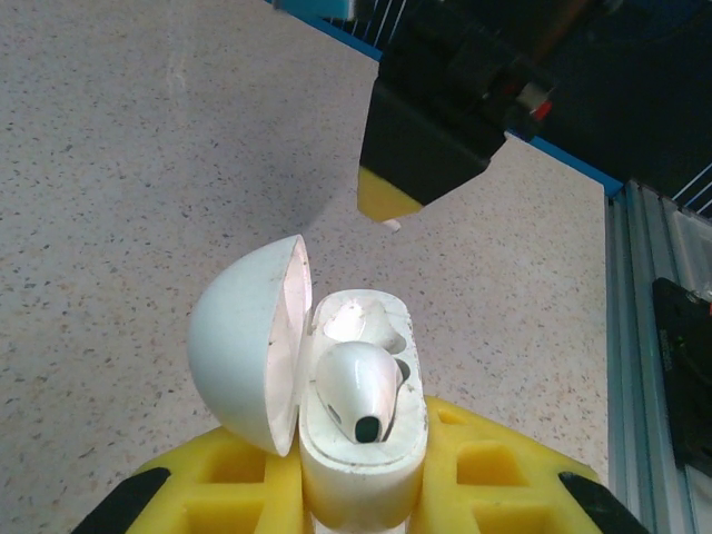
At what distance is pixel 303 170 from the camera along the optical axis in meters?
0.367

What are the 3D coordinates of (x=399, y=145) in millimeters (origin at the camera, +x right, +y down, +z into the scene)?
(19, -52, 185)

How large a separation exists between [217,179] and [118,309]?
0.130 meters

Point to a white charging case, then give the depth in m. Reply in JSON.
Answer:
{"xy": [362, 445], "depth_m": 0.062}

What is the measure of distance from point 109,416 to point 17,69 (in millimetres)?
300

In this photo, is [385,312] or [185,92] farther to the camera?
[185,92]

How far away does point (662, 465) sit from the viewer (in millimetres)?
287

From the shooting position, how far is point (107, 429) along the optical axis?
0.644 feet

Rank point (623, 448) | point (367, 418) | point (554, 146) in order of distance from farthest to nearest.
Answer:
point (554, 146), point (623, 448), point (367, 418)

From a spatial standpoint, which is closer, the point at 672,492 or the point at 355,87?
the point at 672,492

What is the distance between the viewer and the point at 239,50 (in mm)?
469

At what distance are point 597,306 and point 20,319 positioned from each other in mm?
411

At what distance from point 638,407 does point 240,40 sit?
20.58 inches

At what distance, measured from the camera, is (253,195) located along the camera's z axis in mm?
328

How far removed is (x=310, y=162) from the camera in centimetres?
37.8

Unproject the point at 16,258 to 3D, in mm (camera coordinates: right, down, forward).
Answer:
(-187, -4, 235)

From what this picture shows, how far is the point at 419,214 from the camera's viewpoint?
0.378 meters

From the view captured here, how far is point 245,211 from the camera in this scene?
0.314 m
